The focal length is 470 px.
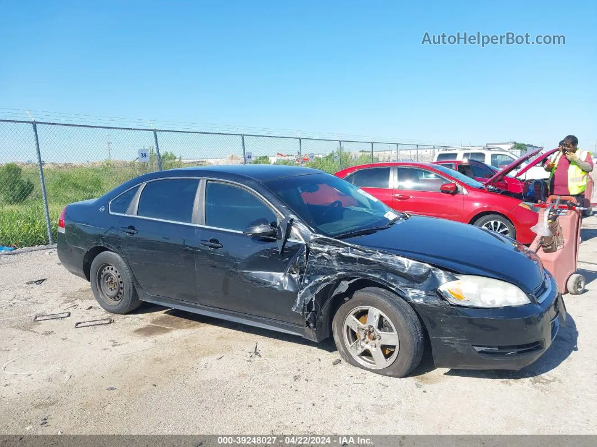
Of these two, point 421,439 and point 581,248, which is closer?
point 421,439

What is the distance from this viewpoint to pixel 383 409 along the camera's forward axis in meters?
3.09

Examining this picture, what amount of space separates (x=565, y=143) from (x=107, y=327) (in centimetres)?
647

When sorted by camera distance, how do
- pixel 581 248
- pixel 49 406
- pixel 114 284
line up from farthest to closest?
pixel 581 248
pixel 114 284
pixel 49 406

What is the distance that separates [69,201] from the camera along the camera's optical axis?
1373 cm

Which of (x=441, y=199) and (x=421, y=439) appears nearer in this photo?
(x=421, y=439)

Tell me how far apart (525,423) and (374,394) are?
3.13ft

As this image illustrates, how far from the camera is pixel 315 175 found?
4805 mm

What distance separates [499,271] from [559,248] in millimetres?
2344

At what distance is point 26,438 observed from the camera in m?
2.91

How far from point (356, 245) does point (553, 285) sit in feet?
5.44

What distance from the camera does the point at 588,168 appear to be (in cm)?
663

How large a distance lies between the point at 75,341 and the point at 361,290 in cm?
279

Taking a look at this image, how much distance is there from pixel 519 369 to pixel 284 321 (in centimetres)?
181

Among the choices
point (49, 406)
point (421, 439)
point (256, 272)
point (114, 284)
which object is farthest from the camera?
point (114, 284)

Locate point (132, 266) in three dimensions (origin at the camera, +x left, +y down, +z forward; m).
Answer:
(1.68, 0.44, 4.75)

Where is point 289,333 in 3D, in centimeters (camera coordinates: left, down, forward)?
(7, 90, 383)

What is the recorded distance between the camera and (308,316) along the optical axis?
12.1 ft

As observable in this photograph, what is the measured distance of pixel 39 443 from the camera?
2.85 meters

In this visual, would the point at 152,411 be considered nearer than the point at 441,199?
Yes

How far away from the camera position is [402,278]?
131 inches

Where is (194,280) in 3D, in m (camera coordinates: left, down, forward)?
(0.95, 0.52, 4.28)

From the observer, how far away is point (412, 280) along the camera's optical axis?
3.30m
